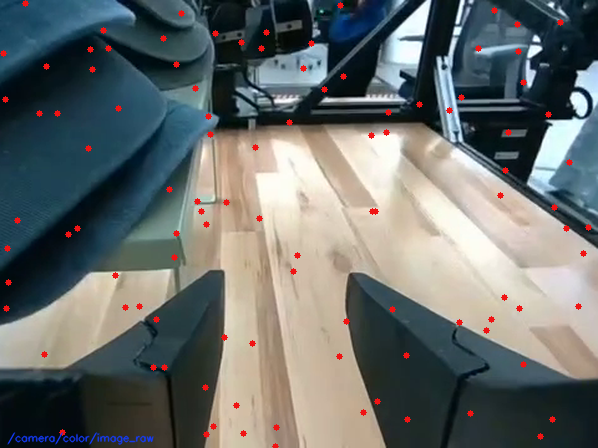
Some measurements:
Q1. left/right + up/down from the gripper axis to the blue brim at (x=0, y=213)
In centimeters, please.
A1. 7.9 to the left, 2.2 up

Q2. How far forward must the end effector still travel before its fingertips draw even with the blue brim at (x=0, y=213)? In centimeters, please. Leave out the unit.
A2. 0.7

